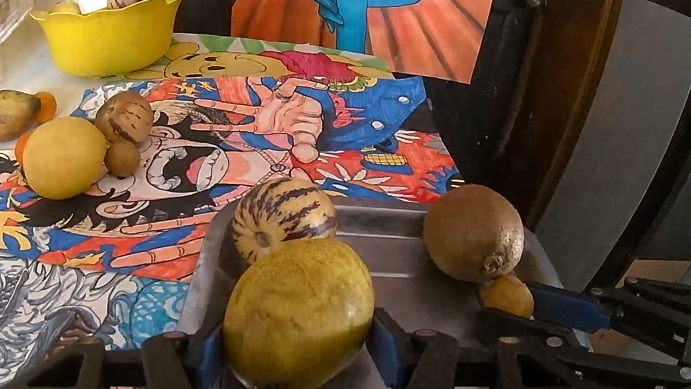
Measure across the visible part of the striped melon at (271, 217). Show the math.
Actual size ≈ 5.0 cm
Opposite edges: (232, 230), (329, 198)
Size in pixels = √((329 − 232)² + (230 − 198)²) = 102 px
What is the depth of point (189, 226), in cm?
22.8
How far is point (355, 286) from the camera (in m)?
0.127
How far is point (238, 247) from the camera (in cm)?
19.4
